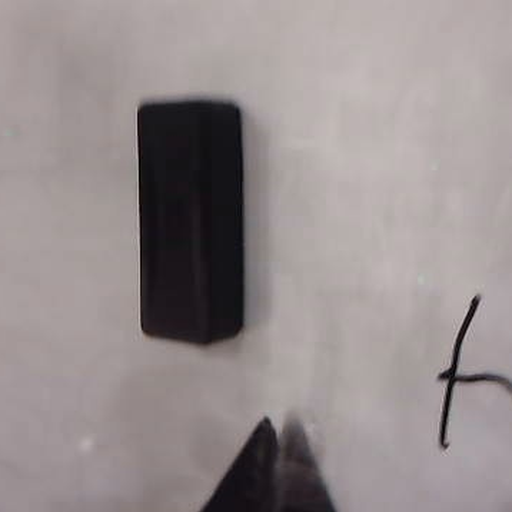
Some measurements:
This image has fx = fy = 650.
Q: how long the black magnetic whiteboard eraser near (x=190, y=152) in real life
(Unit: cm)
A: 12.0 centimetres.
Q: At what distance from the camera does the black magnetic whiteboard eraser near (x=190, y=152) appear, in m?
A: 0.319 metres.
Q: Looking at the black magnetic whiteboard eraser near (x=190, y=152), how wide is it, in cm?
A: 5.3 centimetres.
